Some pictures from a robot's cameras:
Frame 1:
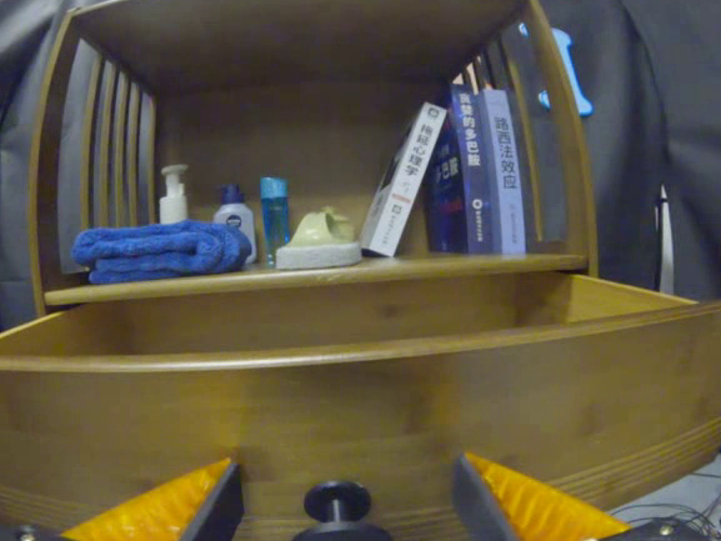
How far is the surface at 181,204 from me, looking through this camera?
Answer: approximately 595 mm
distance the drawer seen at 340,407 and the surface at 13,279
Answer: approximately 790 mm
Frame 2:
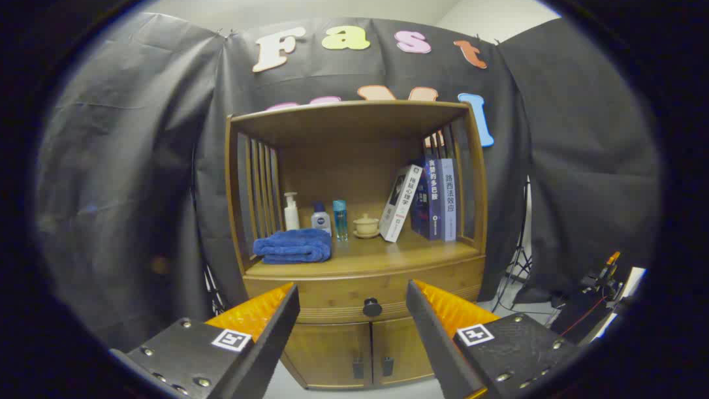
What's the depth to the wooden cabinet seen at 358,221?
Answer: approximately 662 mm
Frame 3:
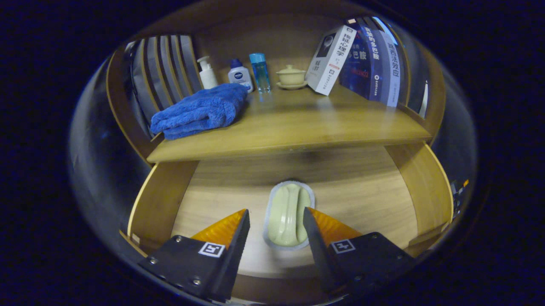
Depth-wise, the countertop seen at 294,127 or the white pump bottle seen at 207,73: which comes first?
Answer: the countertop
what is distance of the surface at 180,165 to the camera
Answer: approximately 259 mm
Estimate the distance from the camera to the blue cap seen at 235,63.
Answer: approximately 286 mm
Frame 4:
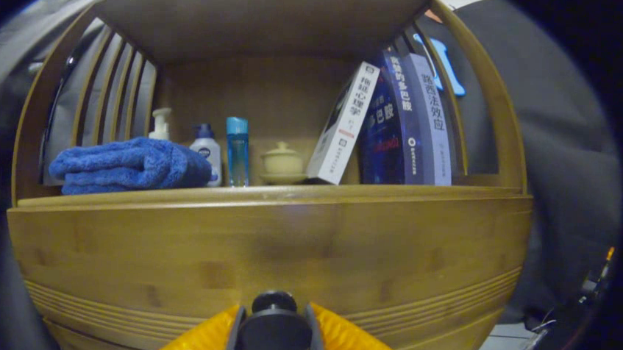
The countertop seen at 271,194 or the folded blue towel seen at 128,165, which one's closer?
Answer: the countertop
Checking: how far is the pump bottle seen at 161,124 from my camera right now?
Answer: approximately 402 mm
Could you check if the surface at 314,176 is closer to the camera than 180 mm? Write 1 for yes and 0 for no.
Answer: 0
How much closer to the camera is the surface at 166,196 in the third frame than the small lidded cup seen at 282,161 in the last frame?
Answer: 187 mm
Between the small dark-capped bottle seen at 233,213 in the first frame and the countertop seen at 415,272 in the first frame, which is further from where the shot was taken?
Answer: the small dark-capped bottle
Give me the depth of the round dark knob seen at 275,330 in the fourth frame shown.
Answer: approximately 96 mm
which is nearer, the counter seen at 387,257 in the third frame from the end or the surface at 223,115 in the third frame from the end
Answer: the counter seen at 387,257 in the third frame from the end
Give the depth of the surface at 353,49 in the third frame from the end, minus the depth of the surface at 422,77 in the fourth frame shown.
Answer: 437 mm
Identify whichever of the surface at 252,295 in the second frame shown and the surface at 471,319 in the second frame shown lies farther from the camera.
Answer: the surface at 252,295 in the second frame shown
